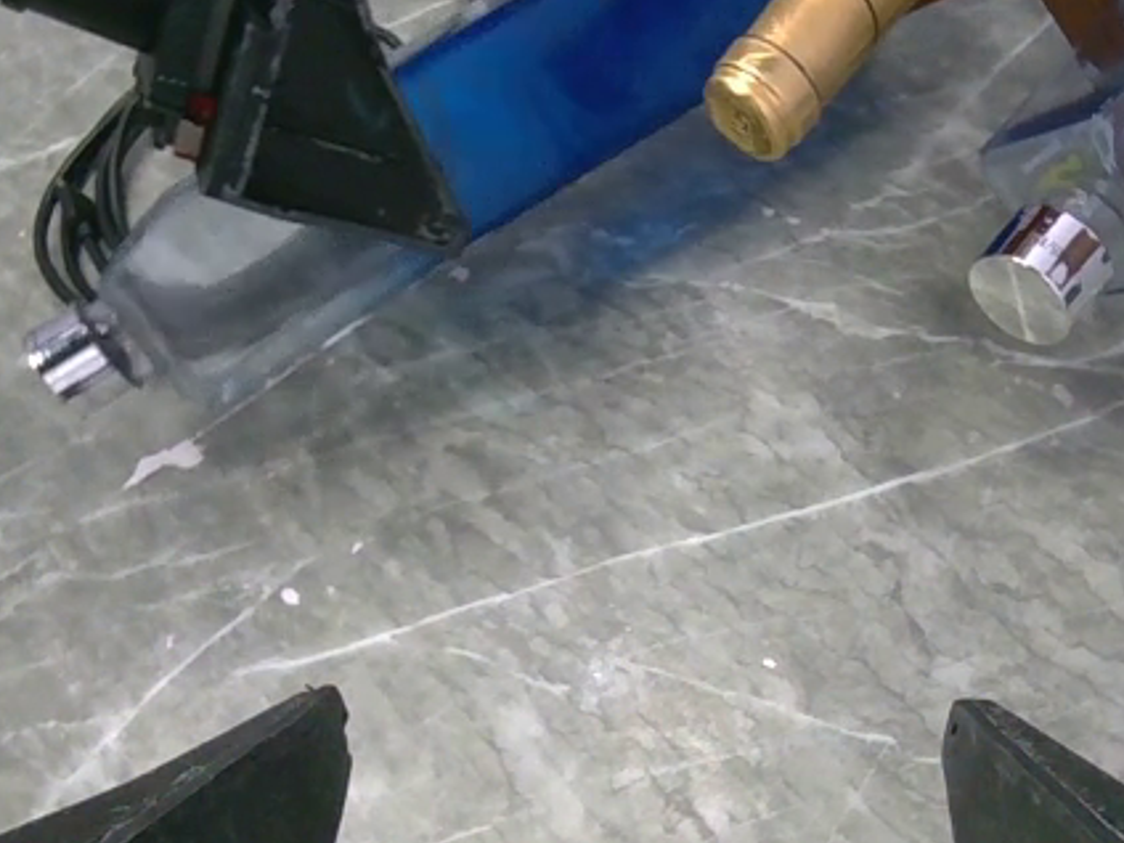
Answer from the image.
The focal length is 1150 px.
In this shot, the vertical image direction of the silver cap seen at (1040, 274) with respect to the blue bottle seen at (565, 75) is down.
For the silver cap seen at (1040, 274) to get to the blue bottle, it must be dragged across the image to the left.
